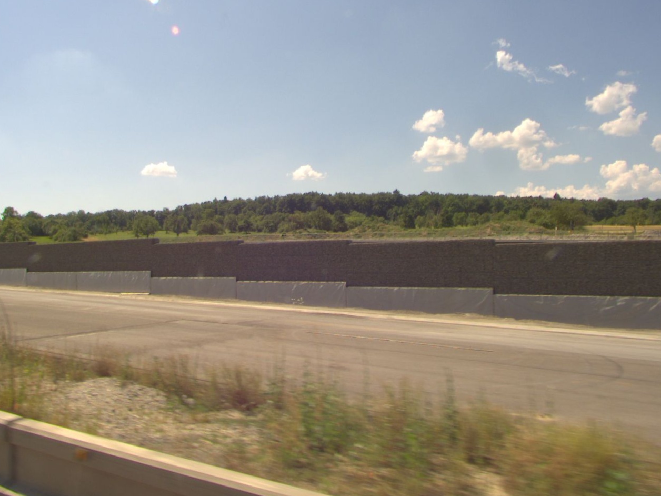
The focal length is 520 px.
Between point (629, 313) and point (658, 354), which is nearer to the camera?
point (658, 354)

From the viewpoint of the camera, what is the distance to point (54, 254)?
53.9 meters

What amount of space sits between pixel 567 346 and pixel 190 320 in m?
17.5

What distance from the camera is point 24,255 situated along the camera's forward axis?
56522mm

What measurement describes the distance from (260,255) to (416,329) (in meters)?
18.5

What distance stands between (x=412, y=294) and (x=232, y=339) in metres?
17.9

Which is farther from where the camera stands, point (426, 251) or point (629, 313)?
point (426, 251)

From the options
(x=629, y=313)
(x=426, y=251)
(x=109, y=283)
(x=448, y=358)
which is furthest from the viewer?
(x=109, y=283)

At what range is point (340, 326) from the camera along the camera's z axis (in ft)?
86.4

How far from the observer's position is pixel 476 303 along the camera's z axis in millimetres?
33930

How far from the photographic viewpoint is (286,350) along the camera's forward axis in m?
18.4

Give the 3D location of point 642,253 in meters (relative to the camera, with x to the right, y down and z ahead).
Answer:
(16.90, 0.29, 30.45)

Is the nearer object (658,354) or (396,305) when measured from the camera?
(658,354)

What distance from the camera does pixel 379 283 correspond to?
3710cm

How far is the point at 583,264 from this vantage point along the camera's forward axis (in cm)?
3166

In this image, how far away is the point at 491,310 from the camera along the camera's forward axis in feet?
110

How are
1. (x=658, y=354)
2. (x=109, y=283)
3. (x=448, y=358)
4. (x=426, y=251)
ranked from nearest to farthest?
(x=448, y=358)
(x=658, y=354)
(x=426, y=251)
(x=109, y=283)

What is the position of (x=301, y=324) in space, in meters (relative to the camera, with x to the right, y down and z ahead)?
(-1.51, 3.78, 26.52)

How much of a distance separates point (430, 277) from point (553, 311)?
7505 millimetres

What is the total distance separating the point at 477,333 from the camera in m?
25.6

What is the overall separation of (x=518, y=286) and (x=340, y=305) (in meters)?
11.9

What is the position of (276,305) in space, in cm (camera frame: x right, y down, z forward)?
(-390, 396, 3651)

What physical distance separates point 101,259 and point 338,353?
3981 cm
